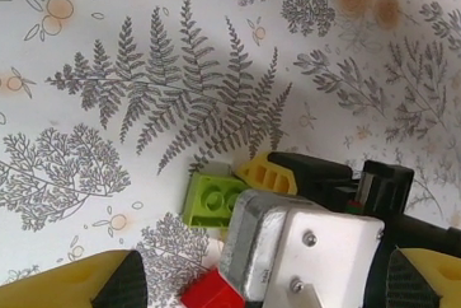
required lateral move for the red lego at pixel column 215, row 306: Left
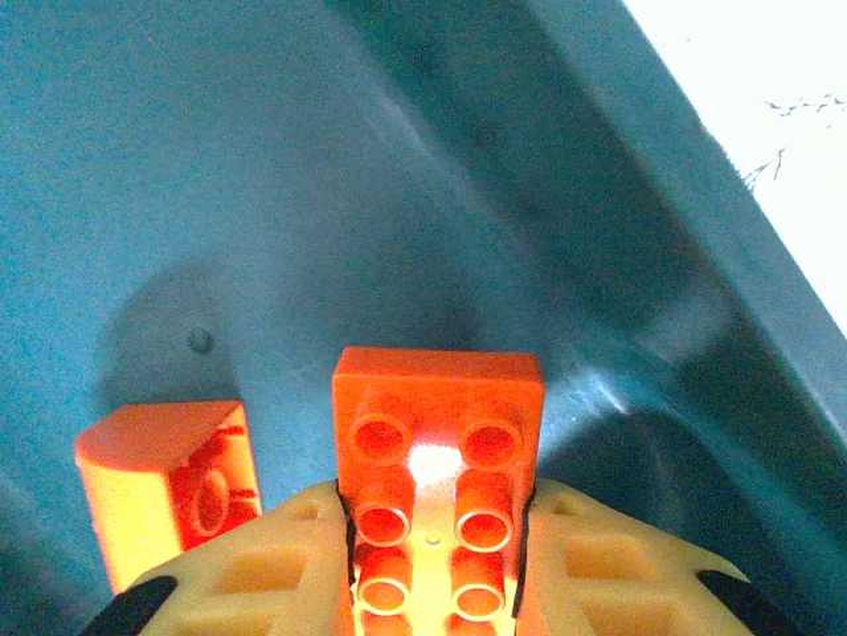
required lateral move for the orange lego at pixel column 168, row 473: Left
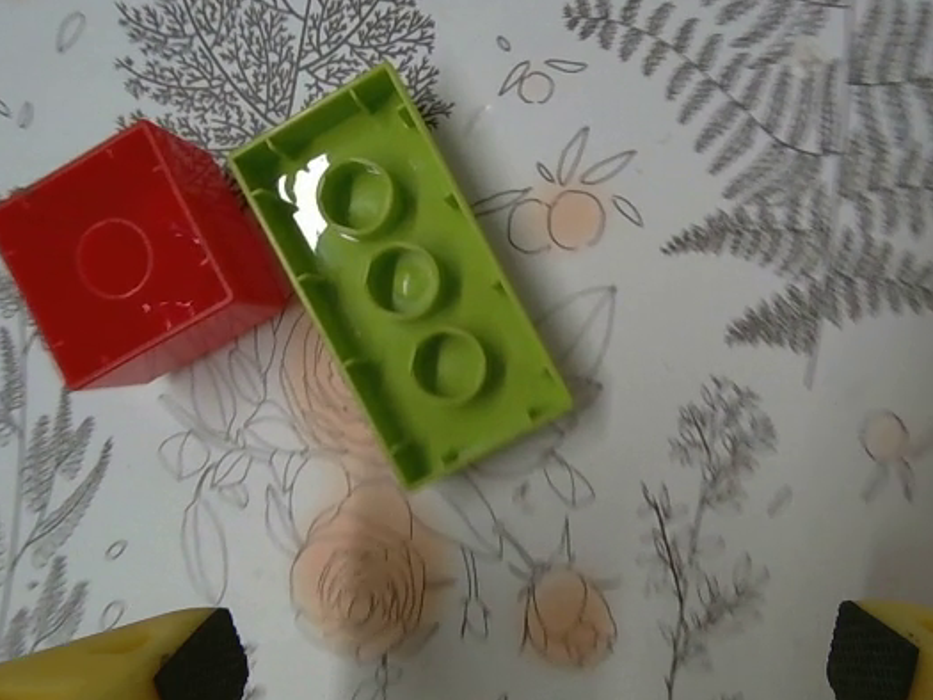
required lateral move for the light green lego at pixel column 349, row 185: Left
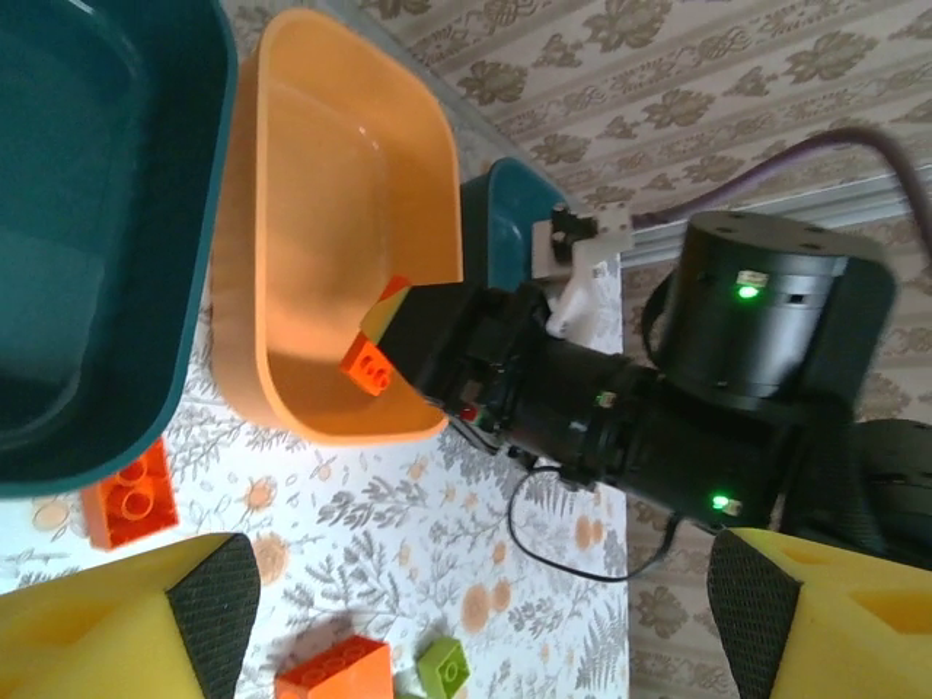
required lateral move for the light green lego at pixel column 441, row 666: Left
